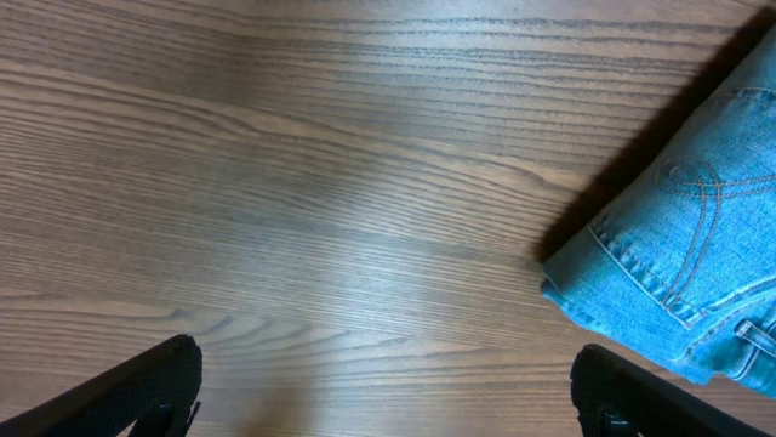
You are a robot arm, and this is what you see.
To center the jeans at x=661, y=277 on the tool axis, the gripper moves 173 millimeters right and 69 millimeters down.
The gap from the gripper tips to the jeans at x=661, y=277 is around 230 millimeters.
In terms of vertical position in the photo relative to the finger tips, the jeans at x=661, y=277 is further up.
